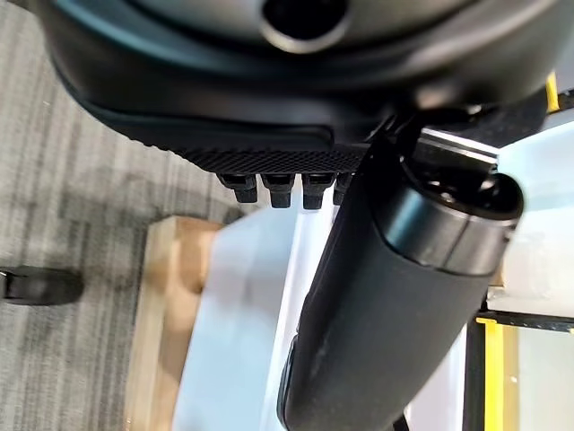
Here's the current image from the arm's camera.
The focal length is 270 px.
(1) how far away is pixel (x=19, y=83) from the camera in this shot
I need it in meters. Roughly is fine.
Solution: about 0.49 m
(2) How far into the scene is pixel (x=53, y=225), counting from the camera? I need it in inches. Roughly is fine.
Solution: about 20 in
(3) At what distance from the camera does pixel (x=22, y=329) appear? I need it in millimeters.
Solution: about 478 mm
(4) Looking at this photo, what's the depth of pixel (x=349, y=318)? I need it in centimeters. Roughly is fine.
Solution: about 7 cm
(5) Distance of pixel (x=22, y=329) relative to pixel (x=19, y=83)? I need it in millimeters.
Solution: about 442 mm
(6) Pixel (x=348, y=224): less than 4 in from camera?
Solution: yes
